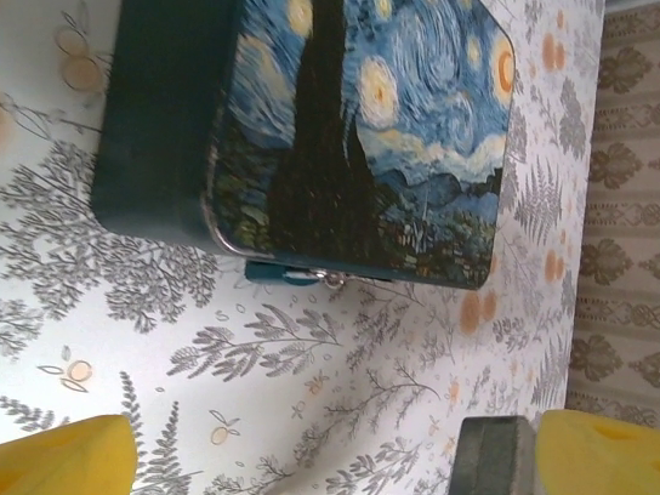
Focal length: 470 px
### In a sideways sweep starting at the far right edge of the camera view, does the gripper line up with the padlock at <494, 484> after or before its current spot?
before

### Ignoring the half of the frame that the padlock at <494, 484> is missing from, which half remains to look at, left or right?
right

